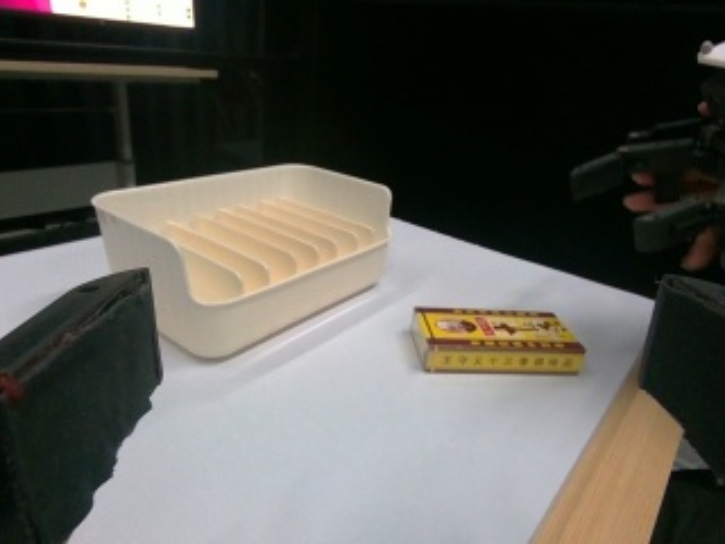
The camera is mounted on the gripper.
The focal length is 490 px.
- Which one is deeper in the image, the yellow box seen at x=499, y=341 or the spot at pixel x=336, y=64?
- the spot at pixel x=336, y=64
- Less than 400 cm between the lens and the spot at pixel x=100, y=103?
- yes
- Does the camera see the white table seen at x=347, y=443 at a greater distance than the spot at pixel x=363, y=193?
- no
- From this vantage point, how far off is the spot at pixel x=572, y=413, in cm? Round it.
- 33 cm
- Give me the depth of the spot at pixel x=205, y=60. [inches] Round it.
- 56 in
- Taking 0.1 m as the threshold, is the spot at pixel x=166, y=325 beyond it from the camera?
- yes
